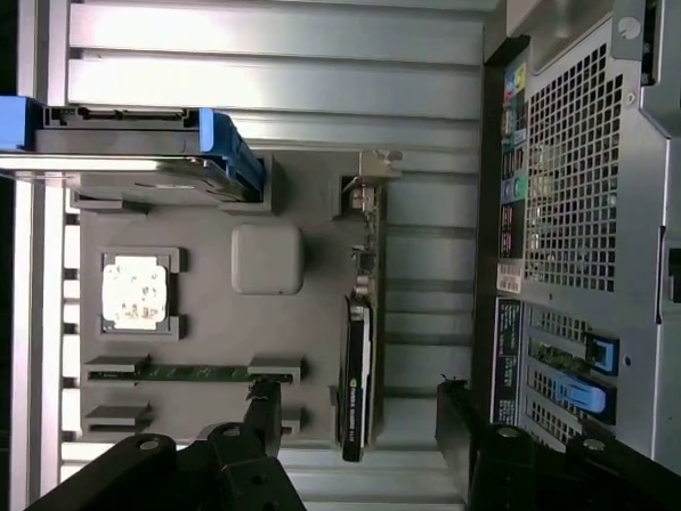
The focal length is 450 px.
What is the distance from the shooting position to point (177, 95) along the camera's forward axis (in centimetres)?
32.5

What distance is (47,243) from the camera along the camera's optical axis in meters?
0.32

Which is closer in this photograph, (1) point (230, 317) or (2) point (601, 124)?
(2) point (601, 124)

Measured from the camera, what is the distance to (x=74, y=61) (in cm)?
32.3

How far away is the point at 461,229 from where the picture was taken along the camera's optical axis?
0.33m

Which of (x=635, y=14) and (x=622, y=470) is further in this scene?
(x=635, y=14)

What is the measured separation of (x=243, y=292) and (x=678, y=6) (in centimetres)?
20.7

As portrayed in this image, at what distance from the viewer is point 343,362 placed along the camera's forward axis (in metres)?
0.26

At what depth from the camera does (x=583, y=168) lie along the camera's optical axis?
0.22m

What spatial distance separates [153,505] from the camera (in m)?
0.09

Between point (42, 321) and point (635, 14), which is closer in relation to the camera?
point (635, 14)

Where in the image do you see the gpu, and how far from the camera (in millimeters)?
[358, 322], 250 millimeters

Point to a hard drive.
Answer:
(119, 151)

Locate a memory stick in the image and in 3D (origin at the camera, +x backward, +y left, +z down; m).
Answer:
(187, 373), at (-0.304, 0.104, 0.081)

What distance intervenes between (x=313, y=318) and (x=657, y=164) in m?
0.23

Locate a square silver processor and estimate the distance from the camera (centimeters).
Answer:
[138,293], 30.4 centimeters

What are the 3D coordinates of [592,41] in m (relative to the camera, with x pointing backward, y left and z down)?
(-0.210, -0.118, -0.100)

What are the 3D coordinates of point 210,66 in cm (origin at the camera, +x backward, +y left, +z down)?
(-32.5, 9.5, -13.7)

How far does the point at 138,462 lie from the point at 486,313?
27.1 cm

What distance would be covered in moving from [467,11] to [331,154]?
145 millimetres

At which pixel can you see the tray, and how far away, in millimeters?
[210, 356], 322 millimeters

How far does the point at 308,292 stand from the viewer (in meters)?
0.33
